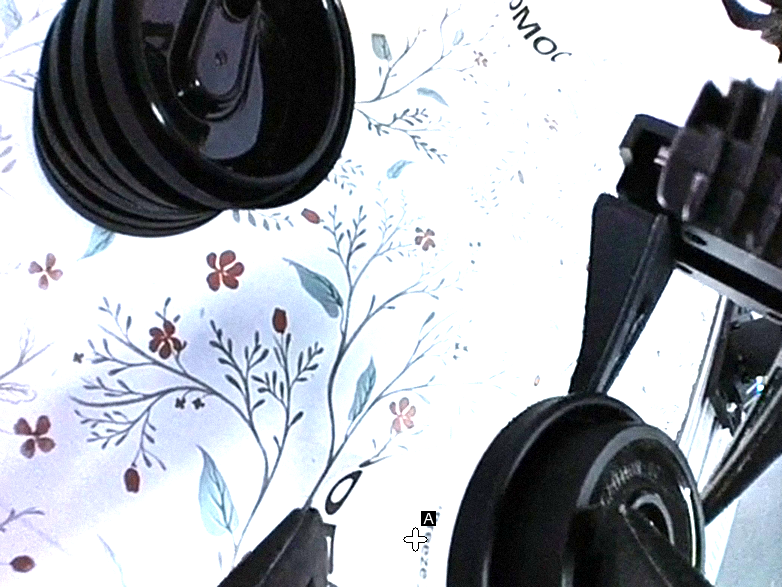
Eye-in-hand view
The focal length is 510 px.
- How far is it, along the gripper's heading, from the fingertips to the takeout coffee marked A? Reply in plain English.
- The takeout coffee marked A: 1.2 centimetres.
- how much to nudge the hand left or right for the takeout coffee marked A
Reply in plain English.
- About 1.2 centimetres to the left, I think.
